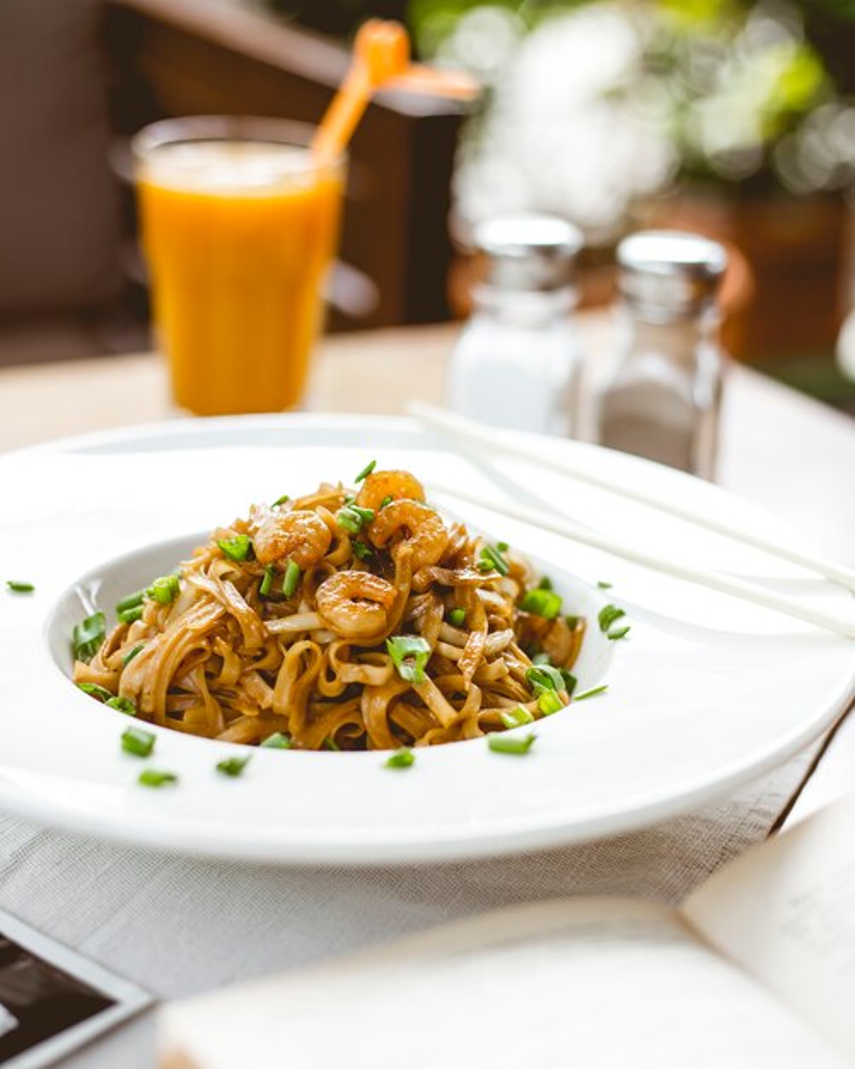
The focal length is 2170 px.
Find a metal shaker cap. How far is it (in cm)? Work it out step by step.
Position in the image: (669, 274)
Endpoints: (618, 275), (724, 270)
Size in the image = sqrt((724 - 618)**2 + (275 - 270)**2) = 106 px
Physical size ~ 4.0 cm
Distance from the camera = focal length * physical size / size in the image = 2170 * 4.0 / 106 = 81.9 cm
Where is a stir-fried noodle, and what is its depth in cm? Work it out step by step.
Position in the image: (343, 629)
Endpoints: (77, 663), (582, 622)
Size in the image = sqrt((582 - 77)**2 + (663 - 622)**2) = 507 px
Physical size ~ 14.8 cm
Distance from the camera = focal length * physical size / size in the image = 2170 * 14.8 / 507 = 63.3 cm
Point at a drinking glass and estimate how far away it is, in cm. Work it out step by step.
Position in the image: (236, 257)
Endpoints: (226, 116), (243, 410)
Size in the image = sqrt((243 - 226)**2 + (410 - 116)**2) = 294 px
Physical size ~ 12.2 cm
Distance from the camera = focal length * physical size / size in the image = 2170 * 12.2 / 294 = 90.0 cm
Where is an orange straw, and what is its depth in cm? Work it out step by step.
Position in the image: (374, 74)
Endpoints: (313, 142), (408, 62)
Size in the image = sqrt((408 - 313)**2 + (142 - 62)**2) = 124 px
Physical size ~ 5.0 cm
Distance from the camera = focal length * physical size / size in the image = 2170 * 5.0 / 124 = 87.5 cm
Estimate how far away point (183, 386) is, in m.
0.915
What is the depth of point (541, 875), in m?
0.604
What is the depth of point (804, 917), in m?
0.558
